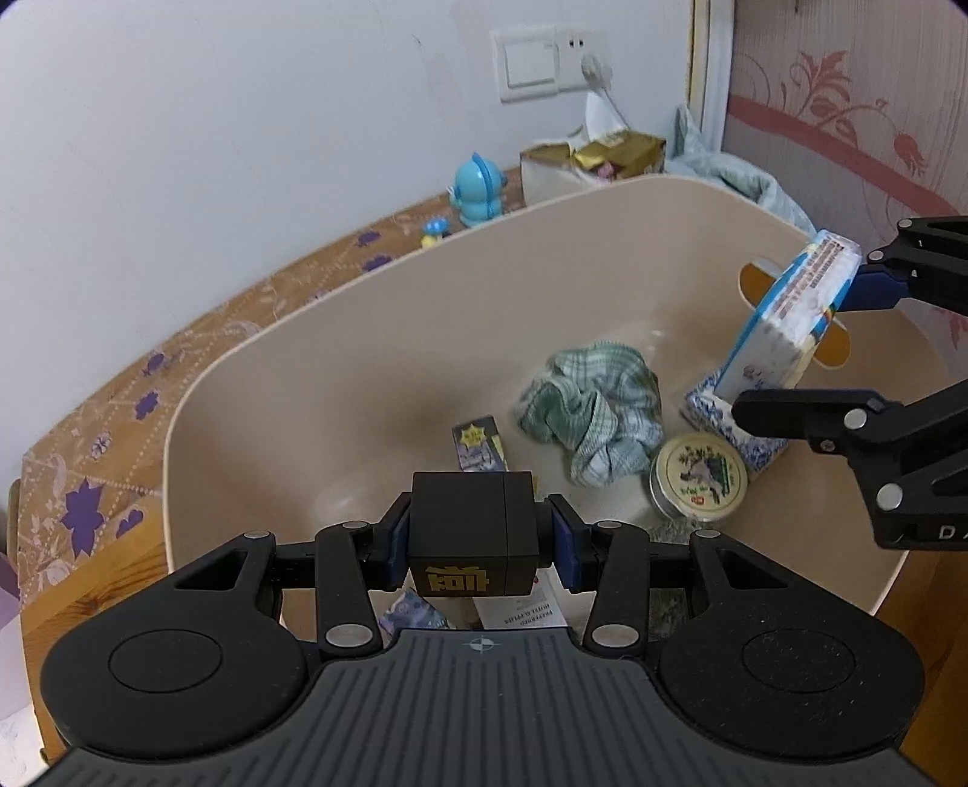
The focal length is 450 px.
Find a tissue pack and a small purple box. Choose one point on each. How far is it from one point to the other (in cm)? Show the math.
Tissue pack: at (787, 315), depth ~ 10.7 cm
Small purple box: at (480, 445), depth ~ 23.3 cm
Offset in the image plane ~ 10.2 cm
Depth offset = 23.3 - 10.7 = 12.6 cm
Straight-line distance = sqrt(offset in the image plane**2 + depth offset**2) = sqrt(10.2**2 + 12.6**2) = 16.2 cm
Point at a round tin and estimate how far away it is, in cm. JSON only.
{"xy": [699, 479], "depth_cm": 21.0}
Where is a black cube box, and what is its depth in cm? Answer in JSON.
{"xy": [472, 527], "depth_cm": 12.5}
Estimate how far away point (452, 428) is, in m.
0.26
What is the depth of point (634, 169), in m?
0.36
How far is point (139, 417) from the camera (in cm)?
31.3
